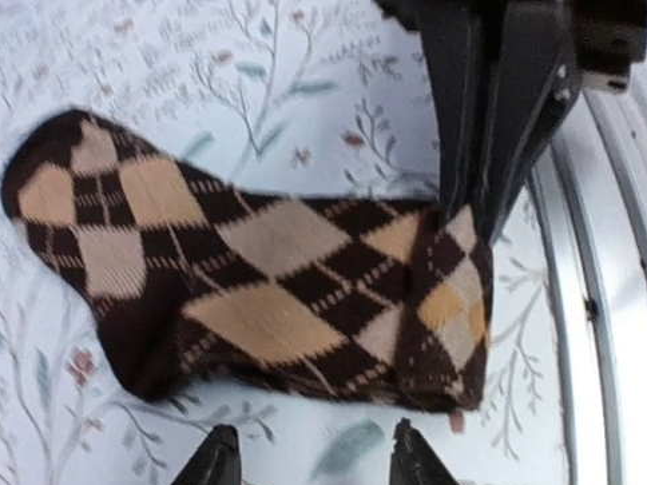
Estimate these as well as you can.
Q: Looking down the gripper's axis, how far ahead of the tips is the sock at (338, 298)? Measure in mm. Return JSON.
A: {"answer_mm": 67}
